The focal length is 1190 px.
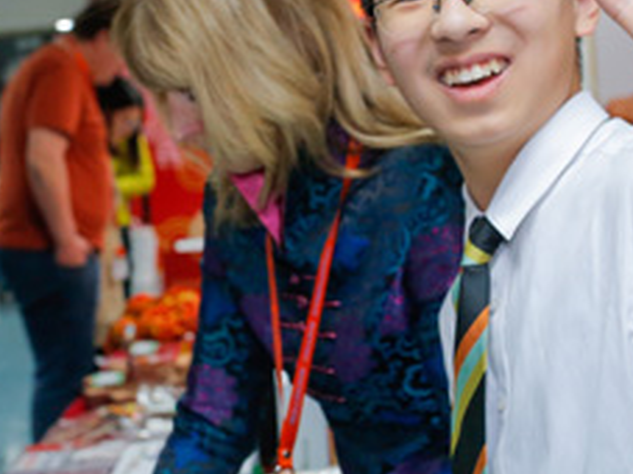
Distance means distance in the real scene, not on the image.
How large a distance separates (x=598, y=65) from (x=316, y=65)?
546cm

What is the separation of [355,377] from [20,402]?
571 cm

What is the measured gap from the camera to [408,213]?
144cm

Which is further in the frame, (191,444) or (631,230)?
(191,444)

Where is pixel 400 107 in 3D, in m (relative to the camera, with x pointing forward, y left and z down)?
(1.54, -0.11, -0.17)

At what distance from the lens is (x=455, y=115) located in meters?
1.10

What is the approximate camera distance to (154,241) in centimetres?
498

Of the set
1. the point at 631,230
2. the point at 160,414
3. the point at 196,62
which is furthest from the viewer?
the point at 160,414

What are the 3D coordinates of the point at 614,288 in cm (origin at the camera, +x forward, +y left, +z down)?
(98, -24, 4)

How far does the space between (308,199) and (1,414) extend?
17.8 feet

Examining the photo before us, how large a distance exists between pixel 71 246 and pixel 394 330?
3.35 meters

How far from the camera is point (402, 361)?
4.75ft

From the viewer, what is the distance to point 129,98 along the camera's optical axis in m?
5.96

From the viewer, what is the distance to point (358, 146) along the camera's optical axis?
1516 mm

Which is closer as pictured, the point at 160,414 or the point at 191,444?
the point at 191,444

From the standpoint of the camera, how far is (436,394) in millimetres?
1440

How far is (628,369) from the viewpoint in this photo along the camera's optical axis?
960 mm

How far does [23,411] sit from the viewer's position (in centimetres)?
662

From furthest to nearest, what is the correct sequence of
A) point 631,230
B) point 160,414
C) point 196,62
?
point 160,414 > point 196,62 > point 631,230

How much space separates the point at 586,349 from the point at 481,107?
0.79ft

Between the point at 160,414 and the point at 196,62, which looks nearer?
the point at 196,62

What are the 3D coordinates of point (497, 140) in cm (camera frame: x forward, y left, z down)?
(110, -17, -9)

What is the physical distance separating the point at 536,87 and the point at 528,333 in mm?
224
